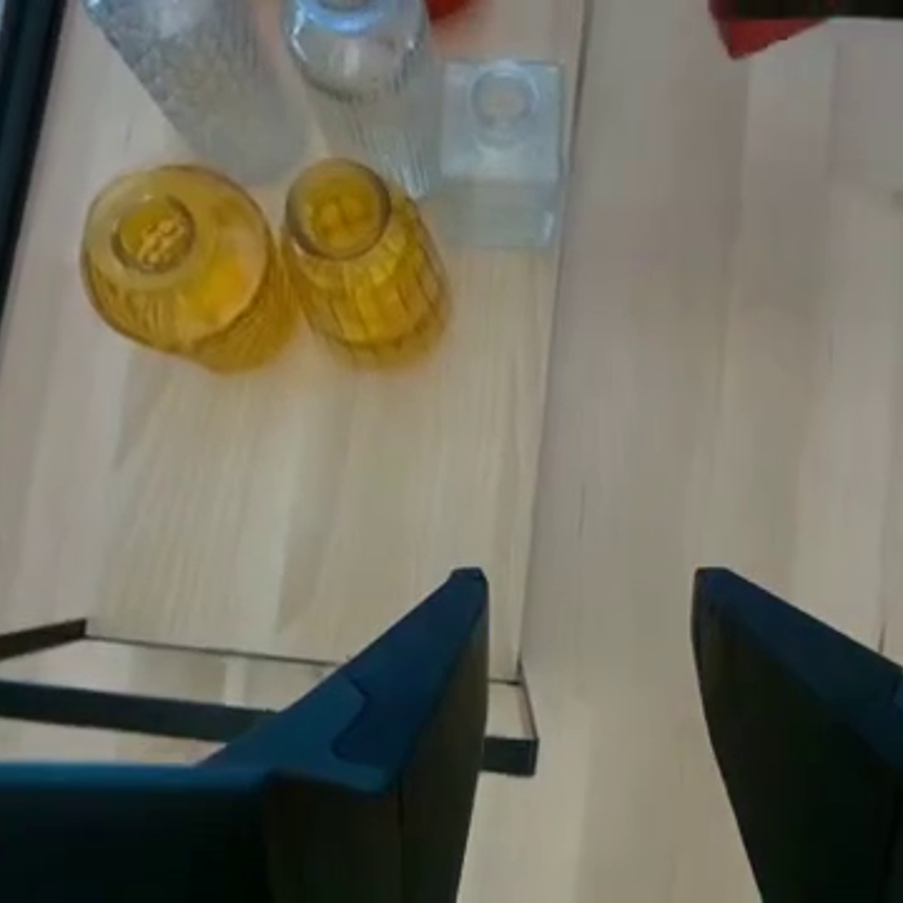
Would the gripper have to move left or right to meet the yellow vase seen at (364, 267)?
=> Left.
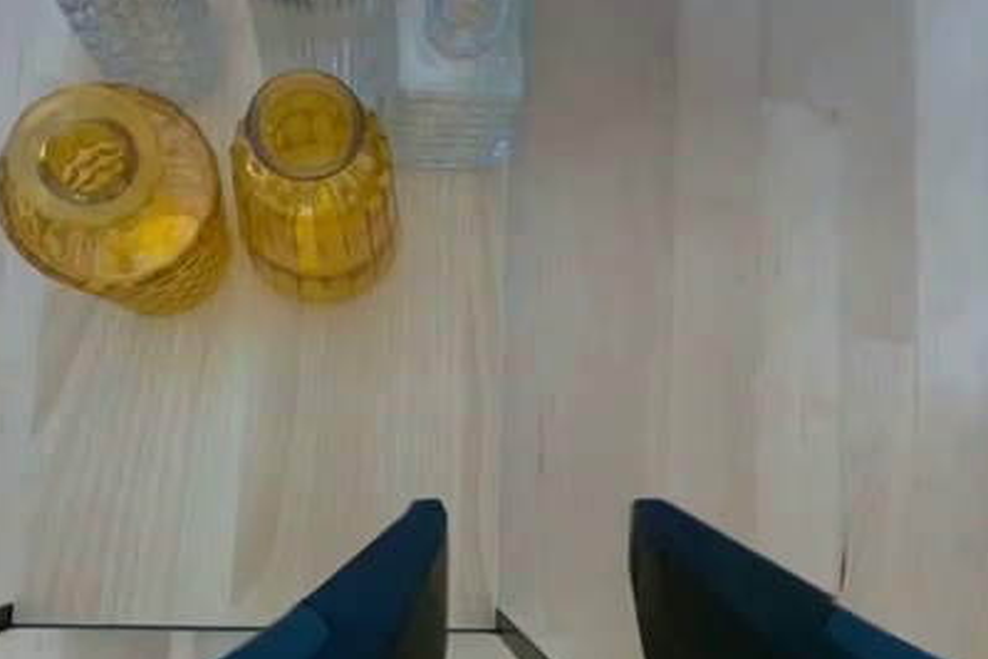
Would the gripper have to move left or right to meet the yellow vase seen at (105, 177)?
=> Left.
